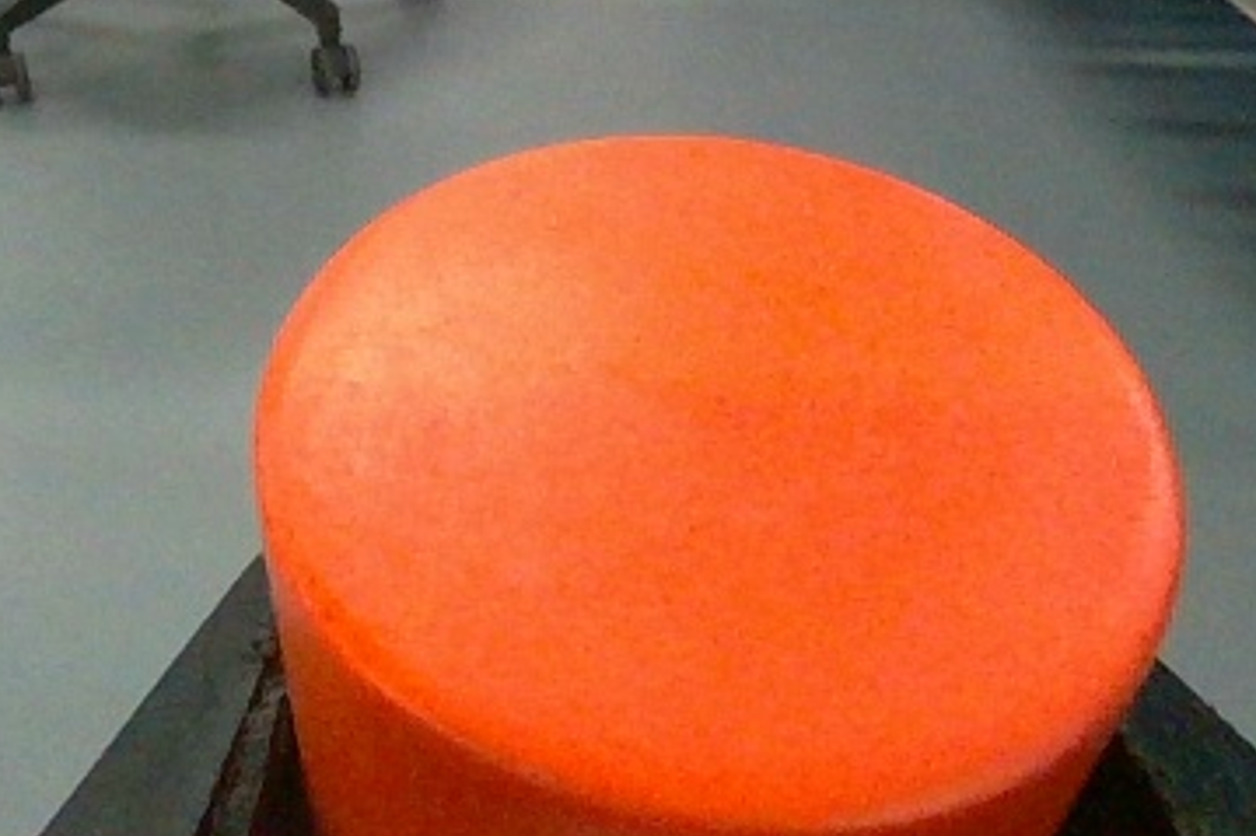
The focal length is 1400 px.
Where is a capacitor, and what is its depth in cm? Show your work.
Position in the image: (722, 473)
Opposite edges: (274, 617), (1170, 617)
Size in pixels = 1170 - 274 = 896 px
Physical size ~ 4.0 cm
Depth = focal length * physical size / size in pixels = 1400 * 4.0 / 896 = 6.2 cm
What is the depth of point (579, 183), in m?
0.075
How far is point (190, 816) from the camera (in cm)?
6.9
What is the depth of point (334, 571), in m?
0.061
